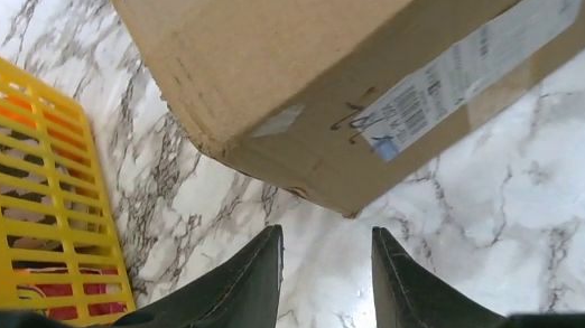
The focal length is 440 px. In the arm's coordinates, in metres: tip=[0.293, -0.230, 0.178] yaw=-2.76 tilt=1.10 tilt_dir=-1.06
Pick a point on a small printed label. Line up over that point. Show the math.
Small printed label: pixel (482, 58)
Spot straight below the gripper: (394, 257)
Offset right in the picture ≈ 0.059 m
Offset up in the picture ≈ 0.087 m
Picture right, in the arm's axes = (cos(yaw), sin(yaw)) = (cos(-2.76), sin(-2.76)) = (-0.928, -0.372)
Picture up, in the arm's axes = (-sin(yaw), cos(yaw)) = (0.372, -0.928)
Move = offset right × picture right + offset up × picture up = 0.059 × (-0.928, -0.372) + 0.087 × (0.372, -0.928) = (-0.022, -0.103) m
Target = tip + move = (0.293, -0.230) + (-0.022, -0.103) = (0.271, -0.333) m
Length of the move = √((-0.022)² + (-0.103)²) = 0.105 m
Lined up before the move (within 0.02 m)? 0.105 ≥ 0.02, so no
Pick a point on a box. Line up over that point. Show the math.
Box: pixel (323, 47)
Spot straight below the gripper: (394, 257)
Offset right in the picture ≈ 0.005 m, after correcting for the viewing angle (in raw pixels, the point is left of the landing spot)
Offset up in the picture ≈ 0.057 m
Picture right, in the arm's axes = (cos(yaw), sin(yaw)) = (cos(-2.76), sin(-2.76)) = (-0.928, -0.372)
Picture up, in the arm's axes = (-sin(yaw), cos(yaw)) = (0.372, -0.928)
Move = offset right × picture right + offset up × picture up = 0.005 × (-0.928, -0.372) + 0.057 × (0.372, -0.928) = (0.017, -0.055) m
Target = tip + move = (0.293, -0.230) + (0.017, -0.055) = (0.310, -0.285) m
Length of the move = √(0.017² + (-0.055)²) = 0.058 m
Lined up before the move (within 0.02 m)? 0.058 ≥ 0.02, so no
